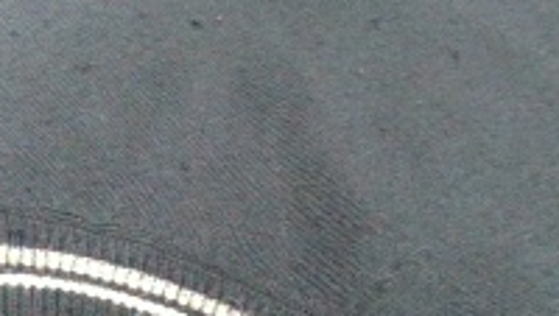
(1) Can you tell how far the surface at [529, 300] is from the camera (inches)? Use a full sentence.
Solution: The camera sees the surface at [529, 300] at a depth of 5.4 inches.
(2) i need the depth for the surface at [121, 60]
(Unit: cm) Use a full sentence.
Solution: The surface at [121, 60] has a depth from the camera of 17.5 centimetres.
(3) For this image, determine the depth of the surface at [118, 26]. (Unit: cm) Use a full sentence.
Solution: In this image, the depth of the surface at [118, 26] is roughly 18.6 centimetres.
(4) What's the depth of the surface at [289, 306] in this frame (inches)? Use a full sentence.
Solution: The distance from the camera to the surface at [289, 306] is 4.8 inches.
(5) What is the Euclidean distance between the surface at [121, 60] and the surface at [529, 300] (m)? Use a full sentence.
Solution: The real-world distance between the surface at [121, 60] and the surface at [529, 300] is approximately 0.124 metres.
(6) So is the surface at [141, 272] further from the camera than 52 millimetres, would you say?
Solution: Yes
